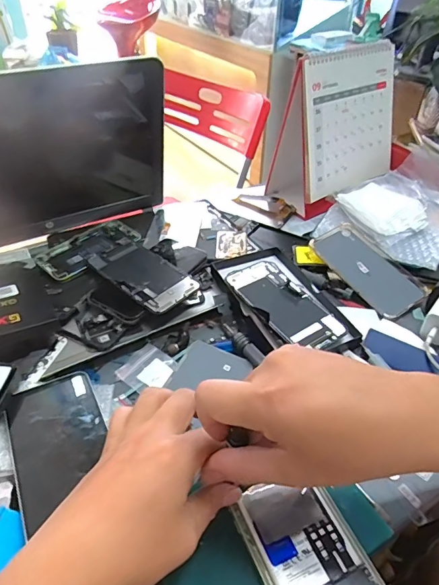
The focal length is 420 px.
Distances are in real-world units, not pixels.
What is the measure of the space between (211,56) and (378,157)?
2.082 metres

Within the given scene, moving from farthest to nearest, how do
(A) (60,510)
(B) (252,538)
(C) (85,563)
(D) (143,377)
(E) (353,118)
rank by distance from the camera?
(E) (353,118) > (D) (143,377) > (B) (252,538) > (A) (60,510) > (C) (85,563)

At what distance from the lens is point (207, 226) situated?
2.068 ft

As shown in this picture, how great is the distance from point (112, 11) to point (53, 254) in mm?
2402

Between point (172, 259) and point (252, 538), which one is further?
point (172, 259)

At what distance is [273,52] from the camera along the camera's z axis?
2.006 metres

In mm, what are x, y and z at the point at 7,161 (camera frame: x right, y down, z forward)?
(-341, -211, 684)

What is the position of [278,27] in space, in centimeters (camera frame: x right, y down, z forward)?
(27.1, -121.8, 195.4)

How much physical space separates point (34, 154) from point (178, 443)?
22.98 inches

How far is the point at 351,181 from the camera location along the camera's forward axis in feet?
2.315

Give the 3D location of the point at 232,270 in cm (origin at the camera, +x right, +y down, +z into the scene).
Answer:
(1.7, -2.8, 53.5)

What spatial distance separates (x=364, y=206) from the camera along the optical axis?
62.2 centimetres

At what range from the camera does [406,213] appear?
58.7cm

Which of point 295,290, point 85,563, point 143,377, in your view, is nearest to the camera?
point 85,563

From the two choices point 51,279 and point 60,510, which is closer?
point 60,510

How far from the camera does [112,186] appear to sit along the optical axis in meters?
0.671

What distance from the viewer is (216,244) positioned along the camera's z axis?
586mm

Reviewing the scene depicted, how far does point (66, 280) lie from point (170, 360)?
0.564 feet

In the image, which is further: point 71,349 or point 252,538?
point 71,349

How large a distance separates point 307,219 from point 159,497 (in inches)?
20.86

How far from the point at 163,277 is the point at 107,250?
0.320ft

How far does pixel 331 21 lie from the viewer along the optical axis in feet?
7.273

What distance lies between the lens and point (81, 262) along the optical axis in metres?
0.533
